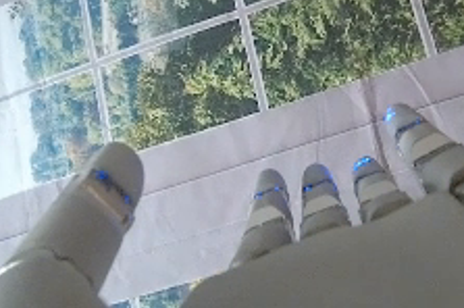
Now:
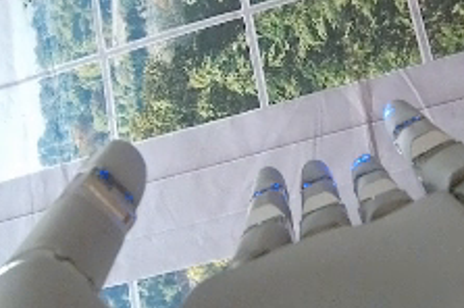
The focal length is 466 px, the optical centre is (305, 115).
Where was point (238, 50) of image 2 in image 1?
[234, 53]
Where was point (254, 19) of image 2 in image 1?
[250, 20]
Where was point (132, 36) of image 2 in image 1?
[123, 43]
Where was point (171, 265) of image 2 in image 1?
[173, 279]
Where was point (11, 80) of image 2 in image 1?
[1, 94]
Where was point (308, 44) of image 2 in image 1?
[307, 43]
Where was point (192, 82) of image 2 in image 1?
[188, 88]
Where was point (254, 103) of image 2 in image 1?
[253, 107]
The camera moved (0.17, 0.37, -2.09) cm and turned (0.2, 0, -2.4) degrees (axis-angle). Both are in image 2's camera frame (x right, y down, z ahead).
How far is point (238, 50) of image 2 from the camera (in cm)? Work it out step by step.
Match in image 1: (234, 53)
Lens distortion: small, but non-square pixels can throw off triangulation
Depth ≈ 57.2 cm
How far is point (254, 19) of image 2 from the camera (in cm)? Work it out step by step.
Match in image 1: (250, 20)
Lens distortion: small, but non-square pixels can throw off triangulation
Depth ≈ 57.4 cm
